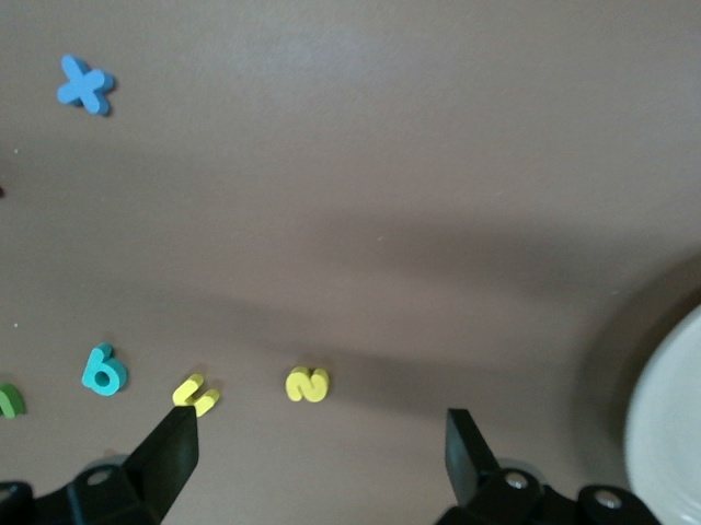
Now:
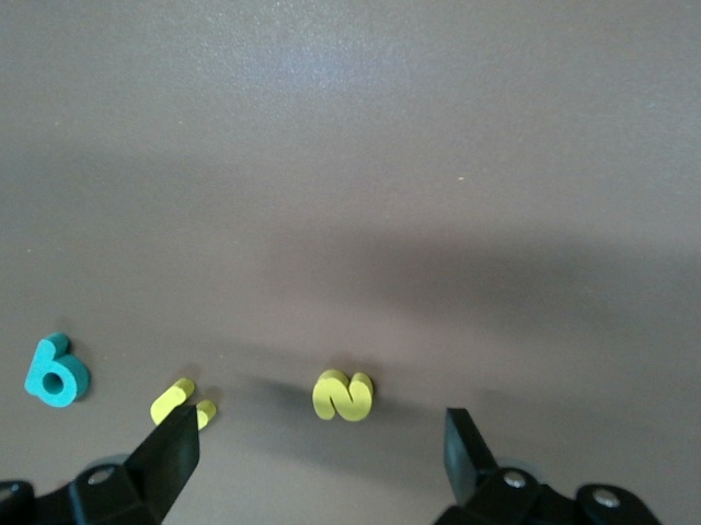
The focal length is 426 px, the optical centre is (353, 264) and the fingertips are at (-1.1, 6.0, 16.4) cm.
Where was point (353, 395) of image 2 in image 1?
[315, 383]
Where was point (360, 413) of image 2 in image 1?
[319, 396]
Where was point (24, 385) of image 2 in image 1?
[81, 380]
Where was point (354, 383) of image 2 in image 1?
[314, 375]
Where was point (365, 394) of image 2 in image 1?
[321, 382]
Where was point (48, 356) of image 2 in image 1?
[98, 359]
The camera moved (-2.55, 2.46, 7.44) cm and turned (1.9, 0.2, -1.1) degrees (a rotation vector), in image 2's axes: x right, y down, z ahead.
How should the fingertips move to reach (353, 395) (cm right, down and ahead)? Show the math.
In image 1: (315, 383)
Lens distortion: small
With the camera's turn undone = (315, 383) rotated by (-1.9, -0.2, 1.1) degrees = (311, 398)
Disparity in x = 311 - 353 = -42 px
Pixels from centre = 311 - 353 = -42 px
Depth = (focal length × move right - pixels from centre × move ahead) / disparity = (426 × (-2.55) - (-42) × 7.44) / (-42) = (-1086.3 - (-312.48)) / (-42) = -773.82 / (-42) = 18.4 cm
Right of the camera = (x - centre x) × depth / focal length = (353 - 353) × 18.4 / 426 = 0.0 cm
Down from the camera = (y - centre y) × depth / focal length = (395 - 264) × 18.4 / 426 = 5.7 cm
From the fingertips = (right, down, depth) - fingertips = (0.0, 5.7, 18.4) - (-1.1, 6.0, 16.4) = (1.1, -0.3, 2.0) cm
If I closed now, would that point be between the fingertips? no
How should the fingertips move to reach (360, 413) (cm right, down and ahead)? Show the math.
In image 1: (319, 396)
Lens distortion: small
With the camera's turn undone = (319, 396) rotated by (-1.9, -0.2, 1.1) degrees = (314, 411)
Disparity in x = 314 - 360 = -46 px
Pixels from centre = 314 - 353 = -39 px
Depth = (focal length × move right - pixels from centre × move ahead) / disparity = (426 × (-2.55) - (-39) × 7.44) / (-46) = (-1086.3 - (-290.16)) / (-46) = -796.14 / (-46) = 17.3 cm
Right of the camera = (x - centre x) × depth / focal length = (360 - 353) × 17.3 / 426 = 0.3 cm
Down from the camera = (y - centre y) × depth / focal length = (413 - 264) × 17.3 / 426 = 6.1 cm
From the fingertips = (right, down, depth) - fingertips = (0.3, 6.1, 17.3) - (-1.1, 6.0, 16.4) = (1.4, 0.1, 0.9) cm
If I closed now, would that point be between the fingertips? maybe
